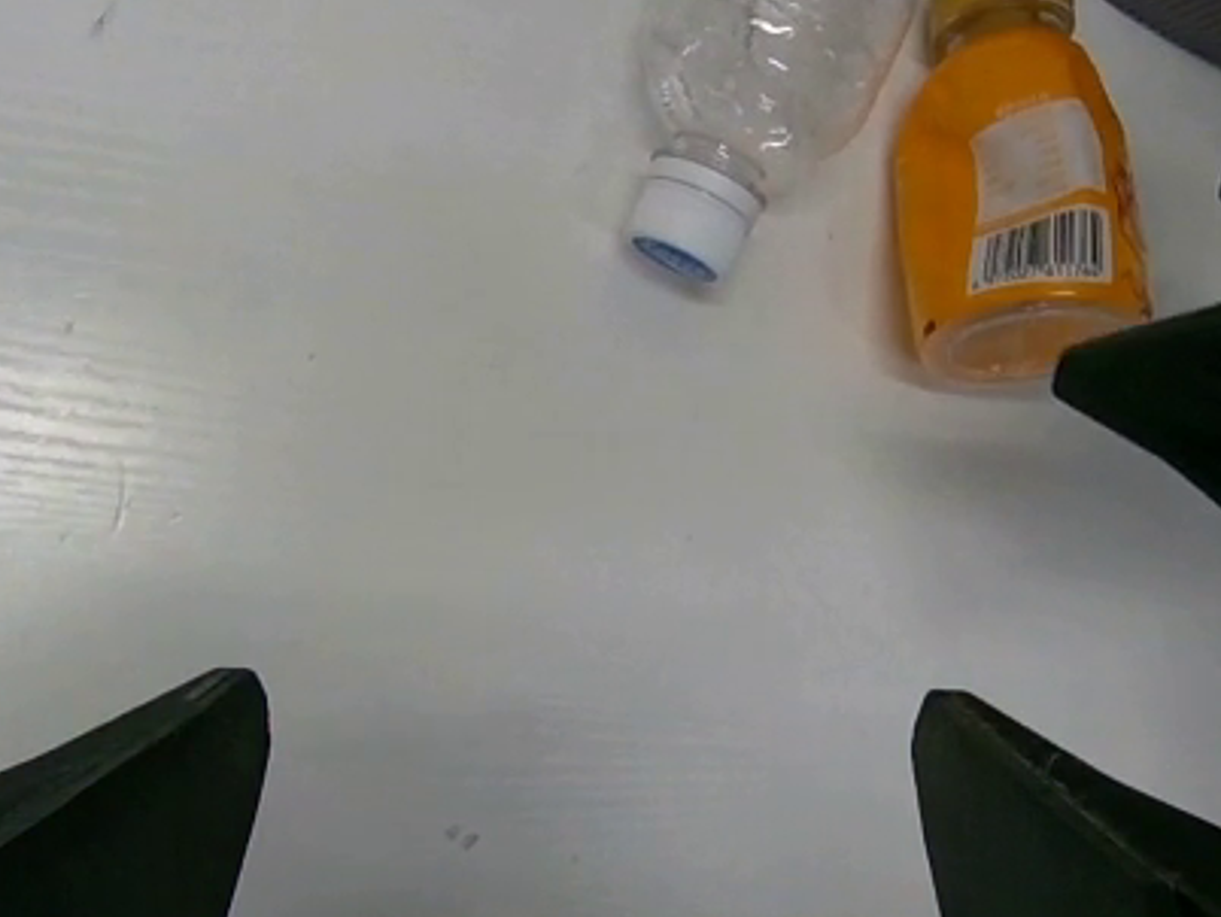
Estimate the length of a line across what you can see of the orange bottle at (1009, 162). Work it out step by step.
Actual size ≈ 6.1 cm
Opposite edges: (896, 179), (1125, 146)
Size in pixels = √((1125 - 896)² + (179 - 146)²) = 231 px
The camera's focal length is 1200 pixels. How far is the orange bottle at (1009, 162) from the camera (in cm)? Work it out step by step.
Depth = focal length · actual size / size in pixels = 1200 · 6.1 / 231 = 31.7 cm
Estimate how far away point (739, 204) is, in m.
0.303
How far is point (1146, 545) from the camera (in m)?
0.404
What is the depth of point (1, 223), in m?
0.260
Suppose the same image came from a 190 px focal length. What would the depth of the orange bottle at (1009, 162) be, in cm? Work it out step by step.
Depth = focal length · actual size / size in pixels = 190 · 6.1 / 231 = 5.0 cm
